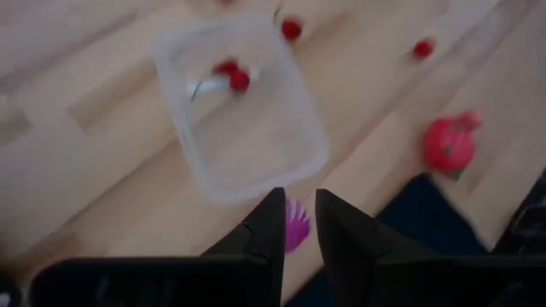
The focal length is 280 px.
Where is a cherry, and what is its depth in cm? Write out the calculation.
Pixel: (423, 49)
Opposite edges: (418, 59), (429, 38)
Span in pixels = √((429 − 418)² + (59 − 38)²) = 24 px
Real span ≈ 3.0 cm
Distance from the camera = focal length × real span / span in pixels = 280 × 3.0 / 24 = 35.0 cm
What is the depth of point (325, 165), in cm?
30.9
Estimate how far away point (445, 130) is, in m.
0.308
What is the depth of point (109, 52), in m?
0.292
